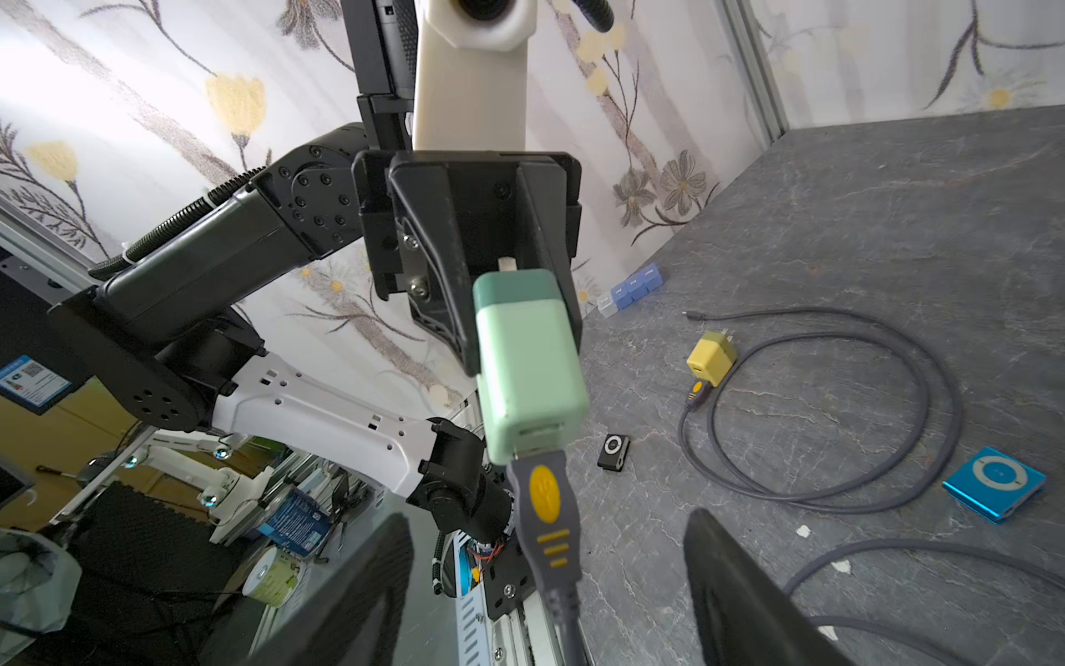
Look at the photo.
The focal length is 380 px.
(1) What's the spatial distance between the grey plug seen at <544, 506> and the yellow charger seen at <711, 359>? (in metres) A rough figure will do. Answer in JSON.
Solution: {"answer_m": 0.36}
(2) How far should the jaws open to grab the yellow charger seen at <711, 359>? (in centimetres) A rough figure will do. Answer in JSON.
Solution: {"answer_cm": 5}
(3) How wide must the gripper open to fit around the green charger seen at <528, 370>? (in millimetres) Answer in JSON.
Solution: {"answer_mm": 28}
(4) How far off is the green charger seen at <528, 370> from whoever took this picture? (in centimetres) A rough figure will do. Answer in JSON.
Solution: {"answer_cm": 10}
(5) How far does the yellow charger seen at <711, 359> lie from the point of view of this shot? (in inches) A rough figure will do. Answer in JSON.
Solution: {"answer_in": 16}
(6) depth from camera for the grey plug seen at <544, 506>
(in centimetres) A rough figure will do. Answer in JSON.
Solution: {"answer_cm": 10}
